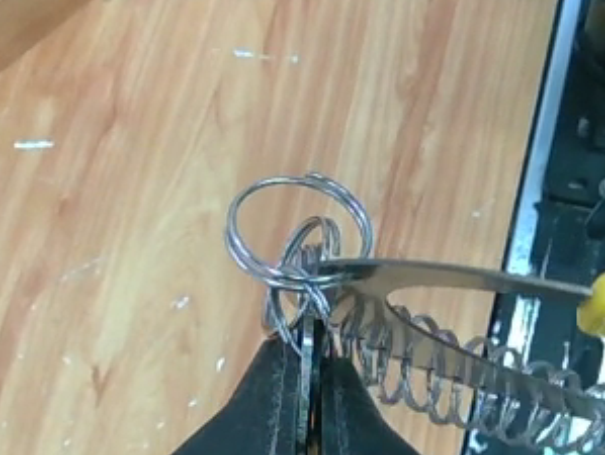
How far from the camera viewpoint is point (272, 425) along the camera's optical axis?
0.332ft

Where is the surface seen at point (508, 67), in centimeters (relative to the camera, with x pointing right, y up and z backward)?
(12.1, 9.3, -46.6)

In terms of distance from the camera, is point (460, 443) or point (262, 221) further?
point (262, 221)

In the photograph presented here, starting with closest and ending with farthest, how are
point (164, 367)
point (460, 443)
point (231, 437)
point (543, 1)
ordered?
1. point (231, 437)
2. point (460, 443)
3. point (164, 367)
4. point (543, 1)

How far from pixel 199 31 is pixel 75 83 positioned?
8.5 cm

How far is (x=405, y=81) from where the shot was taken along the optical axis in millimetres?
473

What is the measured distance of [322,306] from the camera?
142 millimetres

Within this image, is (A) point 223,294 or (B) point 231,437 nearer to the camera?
(B) point 231,437

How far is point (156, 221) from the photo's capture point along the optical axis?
471 mm

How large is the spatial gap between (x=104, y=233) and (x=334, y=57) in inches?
6.87

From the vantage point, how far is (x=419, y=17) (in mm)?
485

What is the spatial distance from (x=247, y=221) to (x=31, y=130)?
156 millimetres

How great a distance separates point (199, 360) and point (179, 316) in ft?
0.094

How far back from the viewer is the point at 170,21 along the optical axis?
51.2 centimetres

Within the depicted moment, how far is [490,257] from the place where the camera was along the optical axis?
0.433 meters

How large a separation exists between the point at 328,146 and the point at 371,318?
314 mm

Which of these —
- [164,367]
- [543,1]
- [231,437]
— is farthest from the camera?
[543,1]

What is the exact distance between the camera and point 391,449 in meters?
0.093

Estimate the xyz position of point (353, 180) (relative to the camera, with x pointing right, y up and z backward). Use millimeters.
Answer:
(29, 27, -459)

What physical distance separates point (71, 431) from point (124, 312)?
0.073 m

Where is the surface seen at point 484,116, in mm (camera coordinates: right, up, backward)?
(105, 64, -458)

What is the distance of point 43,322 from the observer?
46.2 cm
